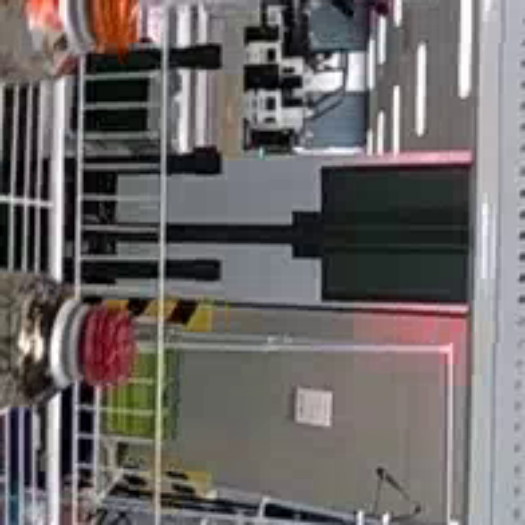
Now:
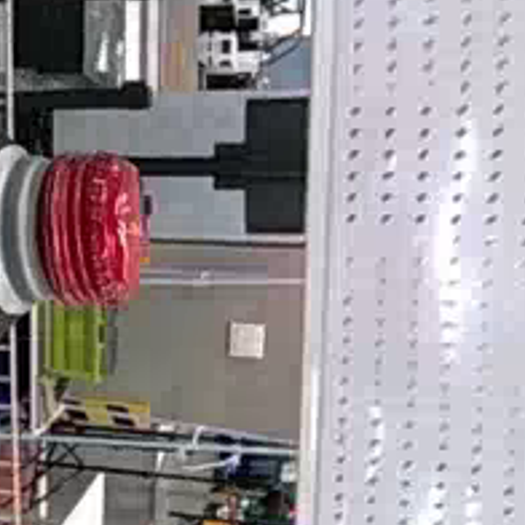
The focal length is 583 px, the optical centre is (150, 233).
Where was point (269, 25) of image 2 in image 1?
[312, 82]
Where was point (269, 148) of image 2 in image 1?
[346, 218]
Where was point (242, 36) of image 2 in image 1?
[286, 93]
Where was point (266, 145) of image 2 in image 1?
[343, 216]
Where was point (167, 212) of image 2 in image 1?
[230, 275]
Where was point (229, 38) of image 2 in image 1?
[273, 96]
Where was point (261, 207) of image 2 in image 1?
[338, 275]
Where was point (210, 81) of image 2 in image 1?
[254, 137]
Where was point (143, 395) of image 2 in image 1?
[204, 462]
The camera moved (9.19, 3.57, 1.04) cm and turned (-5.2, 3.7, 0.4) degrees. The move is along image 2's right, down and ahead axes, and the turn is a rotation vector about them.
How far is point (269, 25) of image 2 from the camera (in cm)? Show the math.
Match in image 1: (312, 82)
Lens distortion: small
Corrected for the turn = (312, 82) rotated by (5.2, -3.7, -0.4) degrees = (275, 26)
Shift in x = 275 - 269 = 6 px, too small to triangulate
Depth: about 811.4 cm
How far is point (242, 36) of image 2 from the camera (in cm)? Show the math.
Match in image 1: (286, 93)
Lens distortion: small
Corrected for the turn = (286, 93) rotated by (5.2, -3.7, -0.4) degrees = (249, 37)
Shift in x = 249 - 242 = 7 px, too small to triangulate
Depth: about 819.0 cm
